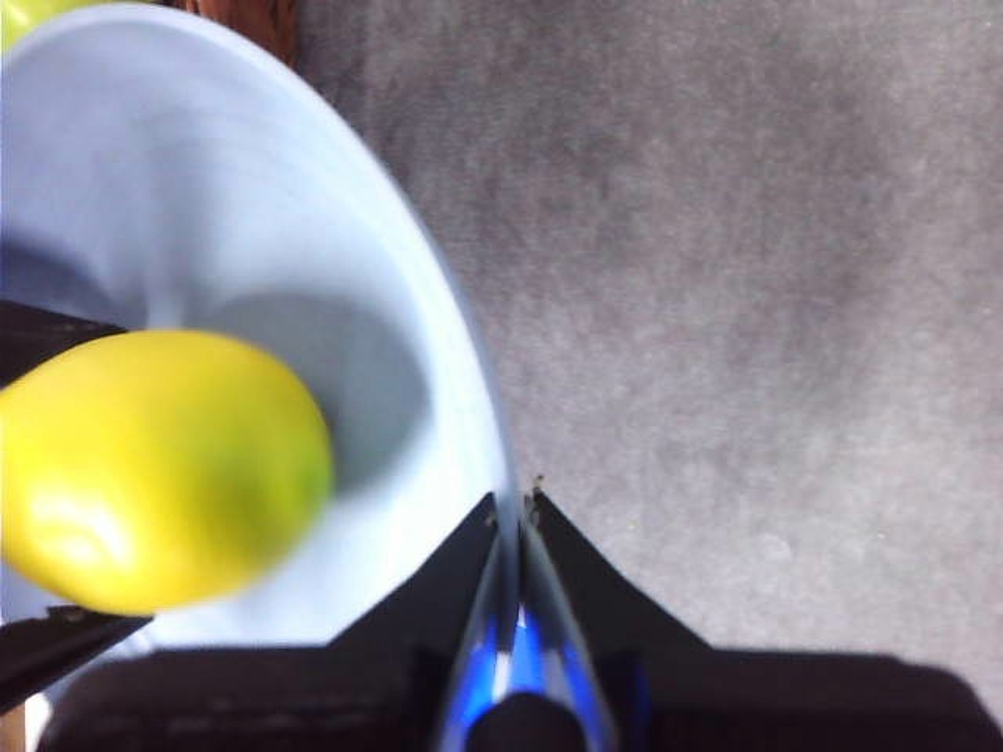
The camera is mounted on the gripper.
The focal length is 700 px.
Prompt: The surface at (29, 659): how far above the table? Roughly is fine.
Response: It's 16 centimeters up.

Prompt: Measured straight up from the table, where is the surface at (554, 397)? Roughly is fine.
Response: Its height is 0 centimeters.

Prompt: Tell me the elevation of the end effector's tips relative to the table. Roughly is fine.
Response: The tips are 12 centimeters up.

